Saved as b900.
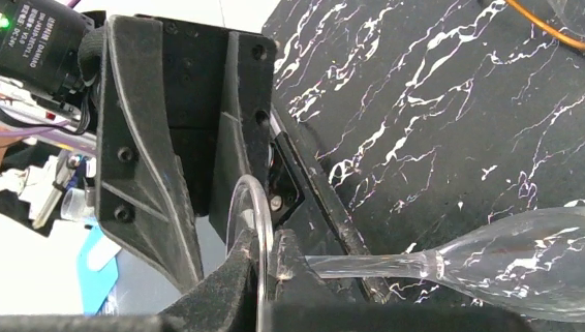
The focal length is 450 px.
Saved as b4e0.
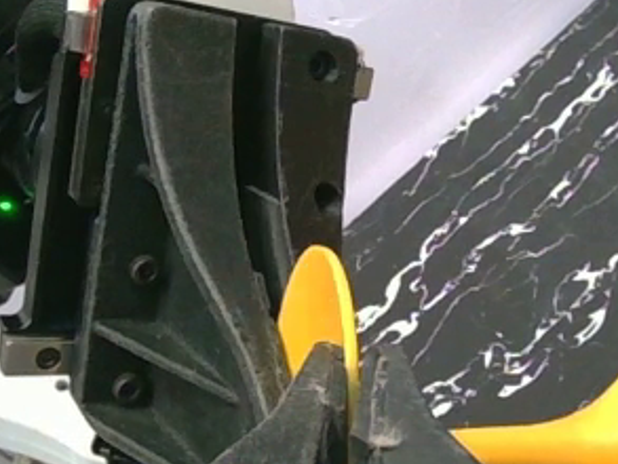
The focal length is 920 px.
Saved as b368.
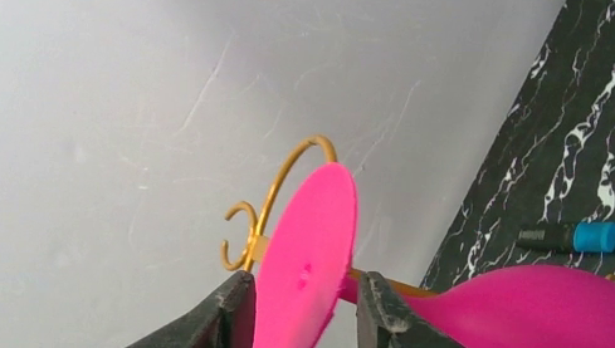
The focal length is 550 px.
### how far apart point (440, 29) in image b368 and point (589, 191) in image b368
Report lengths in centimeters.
24.1 centimetres

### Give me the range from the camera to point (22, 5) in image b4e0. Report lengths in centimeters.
26.9 centimetres

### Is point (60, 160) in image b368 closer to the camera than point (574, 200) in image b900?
No

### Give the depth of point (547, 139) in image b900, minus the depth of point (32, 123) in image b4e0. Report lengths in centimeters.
4.4 centimetres

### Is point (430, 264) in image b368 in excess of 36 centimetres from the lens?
Yes

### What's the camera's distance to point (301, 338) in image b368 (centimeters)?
15.8 centimetres

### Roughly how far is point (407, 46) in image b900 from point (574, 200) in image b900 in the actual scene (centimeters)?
24.4 centimetres

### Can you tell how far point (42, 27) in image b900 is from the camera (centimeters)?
24.3 centimetres

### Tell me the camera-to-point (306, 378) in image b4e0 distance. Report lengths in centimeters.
12.3 centimetres

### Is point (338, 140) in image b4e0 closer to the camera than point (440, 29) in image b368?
Yes

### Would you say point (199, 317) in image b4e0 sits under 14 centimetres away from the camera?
No

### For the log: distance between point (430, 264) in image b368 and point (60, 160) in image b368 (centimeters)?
42.4 centimetres

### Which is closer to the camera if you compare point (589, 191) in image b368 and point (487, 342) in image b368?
Point (487, 342) in image b368

